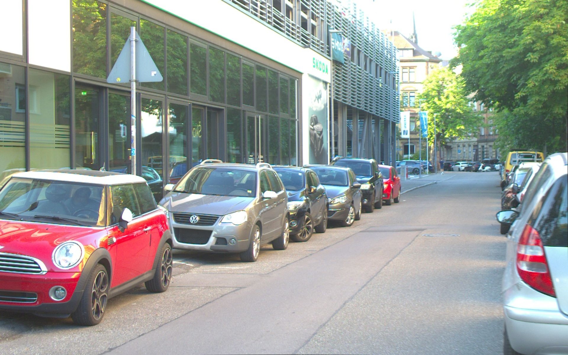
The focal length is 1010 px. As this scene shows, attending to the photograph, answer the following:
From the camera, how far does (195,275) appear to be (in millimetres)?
14092

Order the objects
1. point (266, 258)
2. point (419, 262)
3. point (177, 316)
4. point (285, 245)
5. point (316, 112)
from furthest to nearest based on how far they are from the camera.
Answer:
point (316, 112)
point (285, 245)
point (266, 258)
point (419, 262)
point (177, 316)

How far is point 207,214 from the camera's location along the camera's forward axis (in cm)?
1527

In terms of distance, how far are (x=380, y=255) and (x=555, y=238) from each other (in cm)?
1051

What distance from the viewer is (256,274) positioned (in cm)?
1410

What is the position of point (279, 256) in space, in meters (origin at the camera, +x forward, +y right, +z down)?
(16.90, -0.05, 1.38)

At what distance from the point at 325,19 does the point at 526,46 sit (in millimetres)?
8389

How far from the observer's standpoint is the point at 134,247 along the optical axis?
10.6 m

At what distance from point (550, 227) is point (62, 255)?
4.99m

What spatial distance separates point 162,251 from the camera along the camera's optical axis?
11.9 m

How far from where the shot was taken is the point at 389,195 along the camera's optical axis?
34143 millimetres

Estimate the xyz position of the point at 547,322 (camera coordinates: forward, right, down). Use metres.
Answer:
(6.17, 1.62, 0.90)

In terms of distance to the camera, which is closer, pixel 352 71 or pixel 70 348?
pixel 70 348

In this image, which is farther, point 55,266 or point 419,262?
point 419,262

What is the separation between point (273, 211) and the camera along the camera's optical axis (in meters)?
16.4

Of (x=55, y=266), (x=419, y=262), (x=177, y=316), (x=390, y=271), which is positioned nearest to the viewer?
(x=55, y=266)

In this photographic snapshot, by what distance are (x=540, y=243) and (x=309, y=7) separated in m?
37.7

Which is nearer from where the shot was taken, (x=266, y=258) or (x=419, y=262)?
(x=419, y=262)

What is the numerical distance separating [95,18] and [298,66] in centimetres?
1351

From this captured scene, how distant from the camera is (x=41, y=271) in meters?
9.27

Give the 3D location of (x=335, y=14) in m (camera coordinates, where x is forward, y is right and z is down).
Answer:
(44.38, 2.35, -6.95)

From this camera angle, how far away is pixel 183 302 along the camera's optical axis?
1144 centimetres

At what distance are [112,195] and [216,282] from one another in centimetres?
284
